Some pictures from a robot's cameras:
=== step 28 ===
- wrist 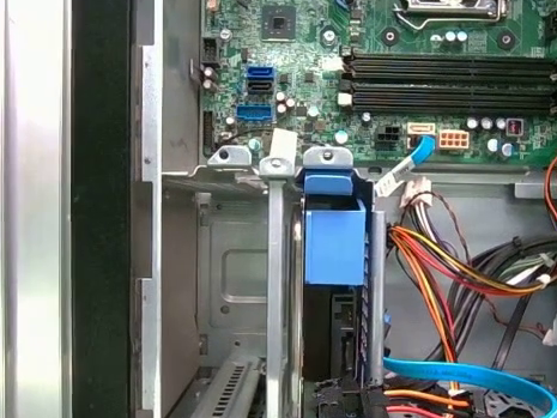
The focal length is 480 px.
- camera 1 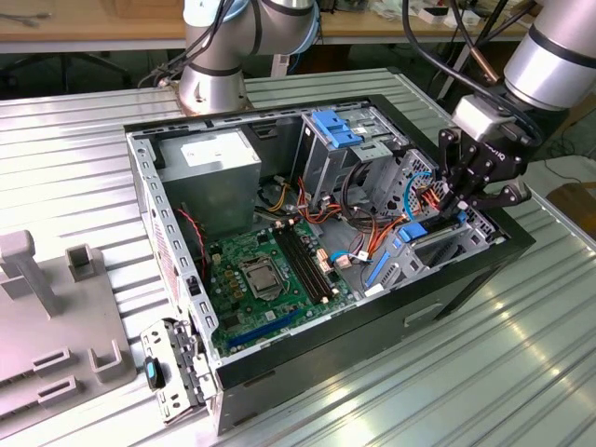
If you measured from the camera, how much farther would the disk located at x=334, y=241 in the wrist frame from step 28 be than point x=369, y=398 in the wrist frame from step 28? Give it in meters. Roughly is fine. That's about 0.03 meters.
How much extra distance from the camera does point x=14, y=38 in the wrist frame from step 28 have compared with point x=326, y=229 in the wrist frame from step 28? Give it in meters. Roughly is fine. 0.18 meters.
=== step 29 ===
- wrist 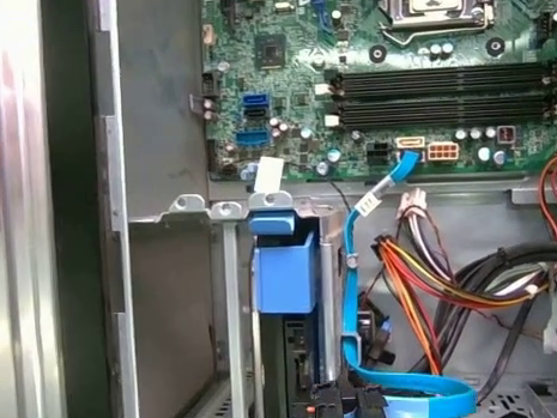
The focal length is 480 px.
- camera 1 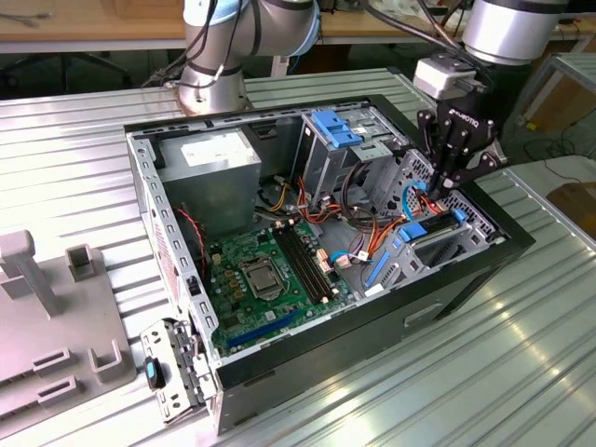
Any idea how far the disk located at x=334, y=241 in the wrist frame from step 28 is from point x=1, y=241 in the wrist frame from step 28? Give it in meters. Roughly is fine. It's about 0.27 meters.
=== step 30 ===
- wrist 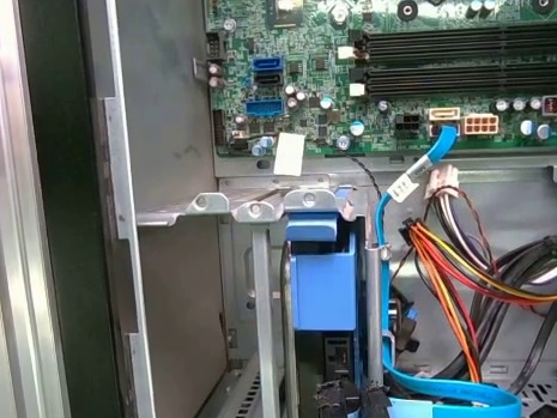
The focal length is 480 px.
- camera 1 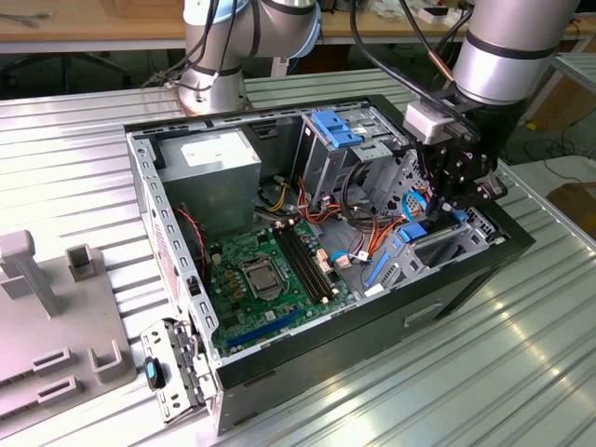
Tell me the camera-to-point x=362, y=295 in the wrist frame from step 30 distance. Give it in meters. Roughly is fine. Around 0.17 meters.
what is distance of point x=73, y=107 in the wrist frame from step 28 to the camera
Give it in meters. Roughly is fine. 0.16 meters or so.
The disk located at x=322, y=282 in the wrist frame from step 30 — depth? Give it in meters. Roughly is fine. Looks like 0.16 meters.
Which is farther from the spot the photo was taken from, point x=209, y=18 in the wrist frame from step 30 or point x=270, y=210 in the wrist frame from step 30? My answer is point x=209, y=18 in the wrist frame from step 30.
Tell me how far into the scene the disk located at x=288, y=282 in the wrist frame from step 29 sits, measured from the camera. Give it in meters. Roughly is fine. It's roughly 0.19 meters from the lens.
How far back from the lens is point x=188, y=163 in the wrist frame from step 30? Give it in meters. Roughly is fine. Roughly 0.27 meters.
